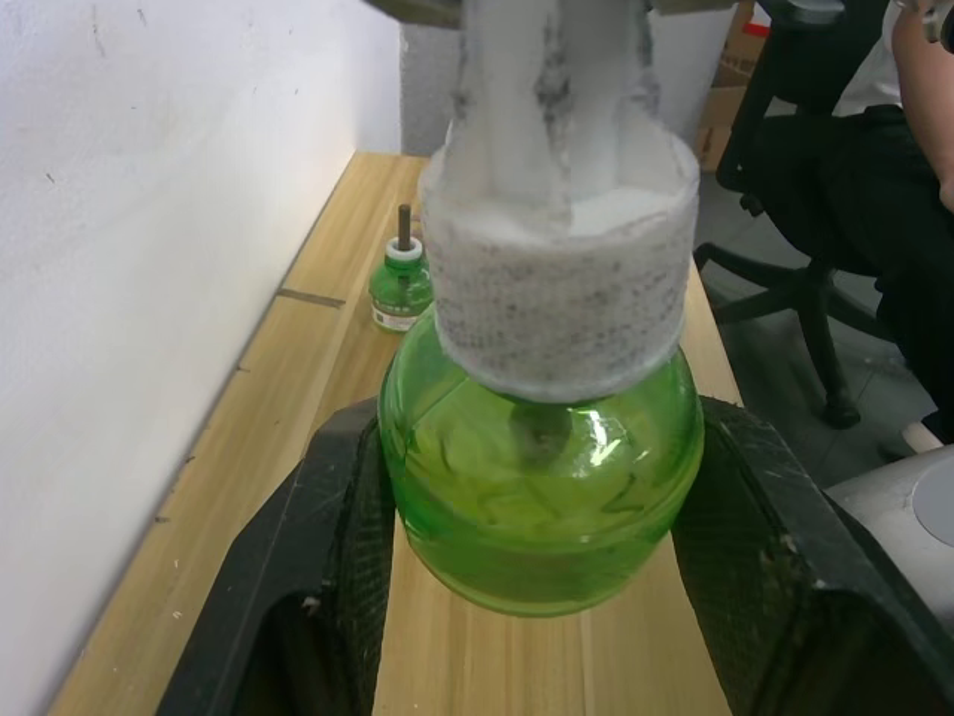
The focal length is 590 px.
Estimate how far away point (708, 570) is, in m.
0.075
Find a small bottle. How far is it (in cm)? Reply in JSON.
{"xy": [403, 294], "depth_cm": 35.9}
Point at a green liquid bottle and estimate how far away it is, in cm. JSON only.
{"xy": [534, 506], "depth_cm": 6.7}
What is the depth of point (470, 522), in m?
0.070
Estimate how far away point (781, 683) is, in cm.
6.2
